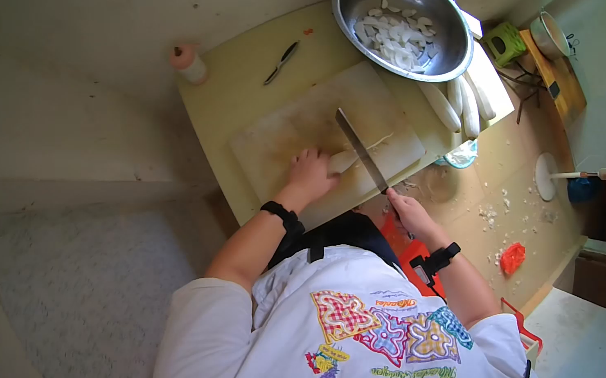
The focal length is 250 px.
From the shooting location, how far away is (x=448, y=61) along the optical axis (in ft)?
1.90

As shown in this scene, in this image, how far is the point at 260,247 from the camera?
0.40 metres

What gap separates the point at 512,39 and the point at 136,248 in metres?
2.46

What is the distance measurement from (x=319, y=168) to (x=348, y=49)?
36.7cm

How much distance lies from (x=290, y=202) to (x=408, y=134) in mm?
372

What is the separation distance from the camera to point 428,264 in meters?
0.43

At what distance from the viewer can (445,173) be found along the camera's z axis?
4.579ft

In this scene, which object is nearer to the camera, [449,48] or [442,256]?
[442,256]

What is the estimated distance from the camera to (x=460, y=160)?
1166 mm

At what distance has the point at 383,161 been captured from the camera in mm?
616

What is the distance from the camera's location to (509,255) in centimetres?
137.2

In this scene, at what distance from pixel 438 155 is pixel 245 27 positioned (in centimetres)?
66.7

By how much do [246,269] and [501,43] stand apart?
2178mm

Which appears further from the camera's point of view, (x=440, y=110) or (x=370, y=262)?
(x=440, y=110)

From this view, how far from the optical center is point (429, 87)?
23.67 inches

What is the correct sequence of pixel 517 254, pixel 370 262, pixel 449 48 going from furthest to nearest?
pixel 517 254 > pixel 449 48 > pixel 370 262

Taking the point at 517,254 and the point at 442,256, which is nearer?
the point at 442,256

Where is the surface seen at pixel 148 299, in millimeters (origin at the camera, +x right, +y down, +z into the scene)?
(-394, 284, 506)

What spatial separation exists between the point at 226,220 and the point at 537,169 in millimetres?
2372

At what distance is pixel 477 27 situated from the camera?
0.60 meters

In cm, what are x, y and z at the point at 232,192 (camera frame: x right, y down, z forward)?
(-17.7, 0.9, 61.6)

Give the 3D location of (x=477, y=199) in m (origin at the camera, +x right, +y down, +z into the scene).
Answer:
(1.183, 0.074, 1.400)

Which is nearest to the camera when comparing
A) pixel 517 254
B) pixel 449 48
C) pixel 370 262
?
pixel 370 262
